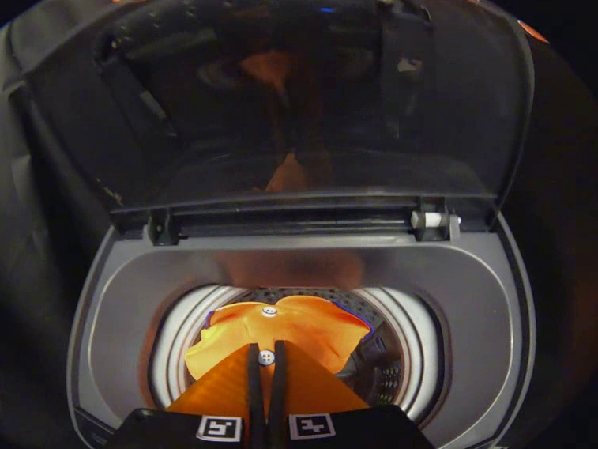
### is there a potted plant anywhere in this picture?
no, there's no potted plant in view.

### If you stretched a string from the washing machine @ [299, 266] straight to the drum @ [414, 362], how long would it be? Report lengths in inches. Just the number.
6.1

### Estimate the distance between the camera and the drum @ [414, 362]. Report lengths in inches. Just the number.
7.2

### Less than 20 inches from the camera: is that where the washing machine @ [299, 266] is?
yes

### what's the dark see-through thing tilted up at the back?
a raised lid

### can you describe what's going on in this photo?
a gripper with orange fingers and black-and-white square markers is reaching toward an open top-loading washing machine. a yellow-orange piece of fabric with white buttons is at the opening, and everything around the machine is dark.

